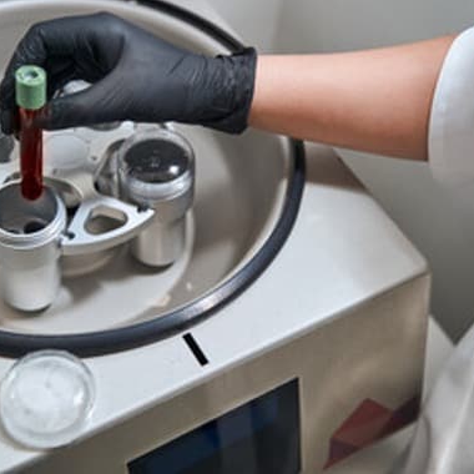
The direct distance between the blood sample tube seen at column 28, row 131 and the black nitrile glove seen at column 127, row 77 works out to three inches.
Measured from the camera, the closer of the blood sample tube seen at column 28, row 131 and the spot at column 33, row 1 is the blood sample tube seen at column 28, row 131.
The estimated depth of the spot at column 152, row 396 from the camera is thirty-four inches.
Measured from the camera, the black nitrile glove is thirty-seven inches away.
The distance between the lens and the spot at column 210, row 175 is forty-three inches.
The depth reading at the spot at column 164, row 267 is forty-one inches.
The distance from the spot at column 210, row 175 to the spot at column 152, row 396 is ten inches.
